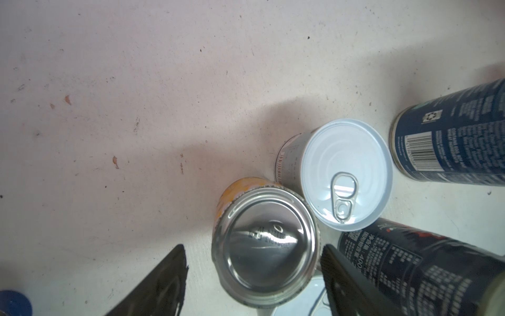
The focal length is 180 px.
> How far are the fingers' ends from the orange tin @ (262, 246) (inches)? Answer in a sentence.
Distance from the claw tips to the orange tin @ (262, 246) is estimated at 0.4 in.
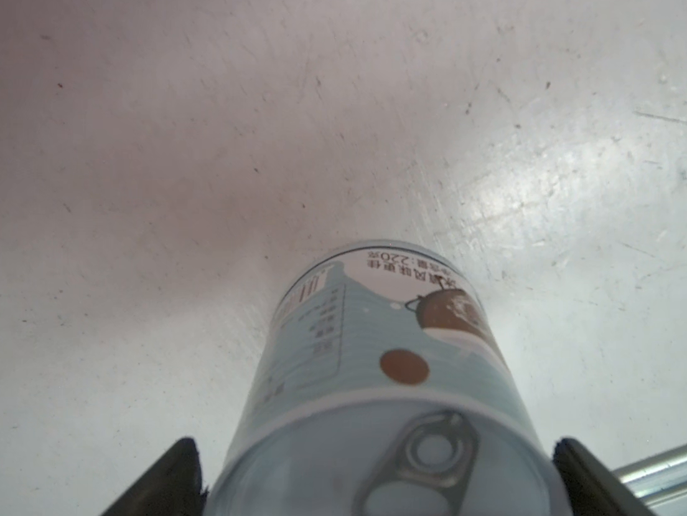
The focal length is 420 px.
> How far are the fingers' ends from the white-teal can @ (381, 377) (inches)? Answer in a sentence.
Distance from the claw tips to the white-teal can @ (381, 377) is estimated at 1.0 in.
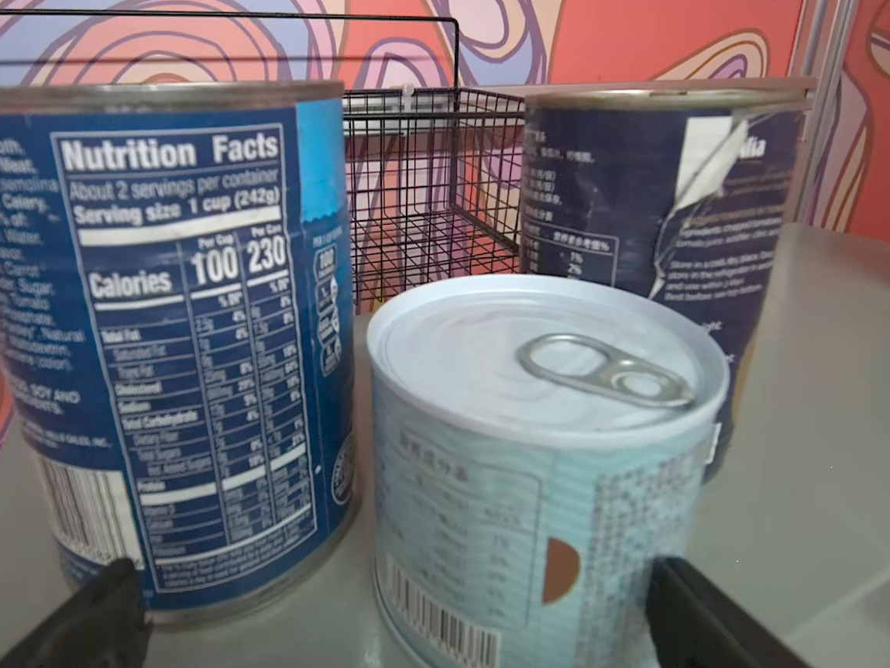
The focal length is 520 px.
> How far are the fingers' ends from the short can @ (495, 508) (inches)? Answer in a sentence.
Distance from the claw tips to the short can @ (495, 508) is estimated at 0.9 in.
